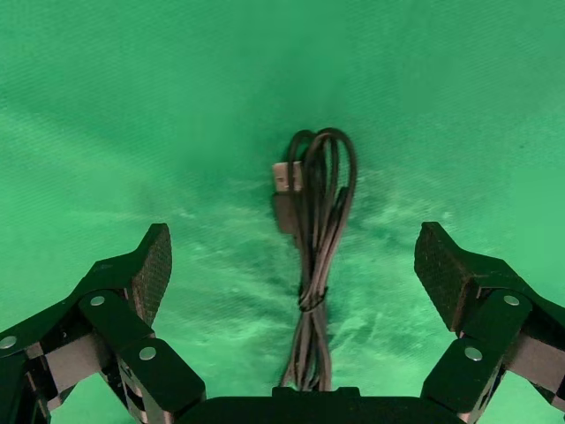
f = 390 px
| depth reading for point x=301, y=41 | 5.2 in. |
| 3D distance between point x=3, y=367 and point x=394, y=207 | 5.5 in. |
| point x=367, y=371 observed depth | 7.7 in. |
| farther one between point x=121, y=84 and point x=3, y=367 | Point x=121, y=84. |
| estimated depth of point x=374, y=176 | 6.2 in. |
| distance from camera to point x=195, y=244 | 6.2 in. |
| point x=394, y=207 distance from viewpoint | 6.5 in. |
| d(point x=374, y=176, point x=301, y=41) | 2.3 in. |
